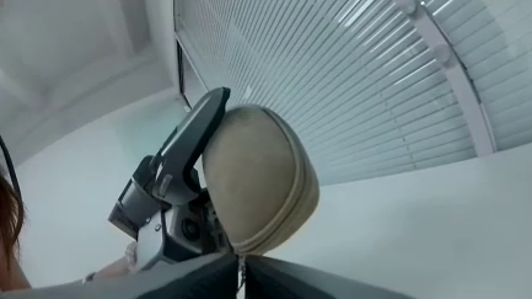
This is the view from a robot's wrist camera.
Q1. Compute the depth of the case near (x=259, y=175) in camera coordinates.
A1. Looks like 11.1 centimetres.

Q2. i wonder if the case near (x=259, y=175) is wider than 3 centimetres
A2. Yes

